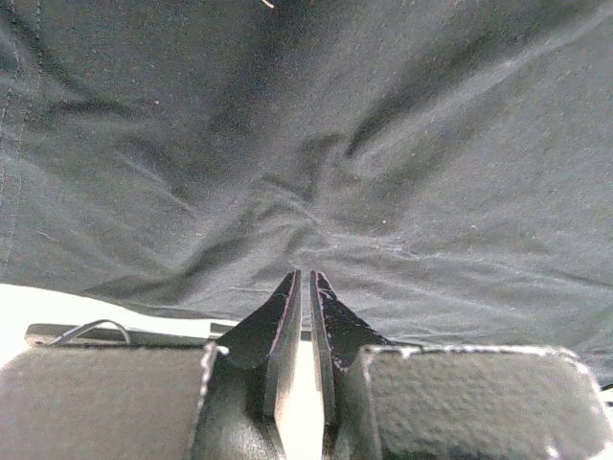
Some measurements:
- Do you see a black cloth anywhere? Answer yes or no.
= yes
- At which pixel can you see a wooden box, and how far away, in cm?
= wooden box not visible
